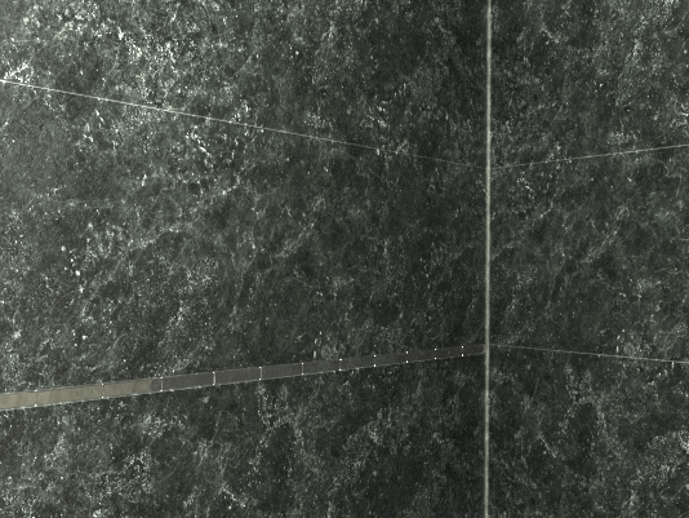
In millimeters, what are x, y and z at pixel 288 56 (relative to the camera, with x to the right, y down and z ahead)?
(-123, -477, 2785)

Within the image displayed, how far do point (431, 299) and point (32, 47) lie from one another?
4.60 ft

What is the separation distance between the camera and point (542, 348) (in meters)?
3.27

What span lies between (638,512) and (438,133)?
4.00 ft

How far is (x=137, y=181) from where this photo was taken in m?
2.42

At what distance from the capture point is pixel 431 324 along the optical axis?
3278mm

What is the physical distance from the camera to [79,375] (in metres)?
2.30

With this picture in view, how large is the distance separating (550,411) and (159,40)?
1507 millimetres

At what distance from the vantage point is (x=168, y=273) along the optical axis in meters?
2.48

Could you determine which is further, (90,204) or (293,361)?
(293,361)

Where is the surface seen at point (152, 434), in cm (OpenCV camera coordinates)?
(-38, 36, 244)

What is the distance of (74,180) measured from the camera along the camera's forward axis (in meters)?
2.30

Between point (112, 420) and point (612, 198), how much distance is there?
1.40 metres

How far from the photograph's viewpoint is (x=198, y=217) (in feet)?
8.36

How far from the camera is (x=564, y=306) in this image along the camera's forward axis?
3.18 metres

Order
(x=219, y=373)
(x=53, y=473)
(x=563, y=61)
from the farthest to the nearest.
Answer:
(x=563, y=61) → (x=219, y=373) → (x=53, y=473)

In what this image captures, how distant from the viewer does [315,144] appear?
2863mm

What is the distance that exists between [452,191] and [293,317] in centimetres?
80

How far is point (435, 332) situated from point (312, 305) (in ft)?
1.84

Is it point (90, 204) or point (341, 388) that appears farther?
point (341, 388)

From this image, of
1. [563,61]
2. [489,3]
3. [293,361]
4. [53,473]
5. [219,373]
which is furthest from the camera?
[489,3]

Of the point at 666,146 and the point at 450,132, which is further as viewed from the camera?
the point at 450,132

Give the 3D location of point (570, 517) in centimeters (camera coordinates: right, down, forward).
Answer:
(63, 73, 314)
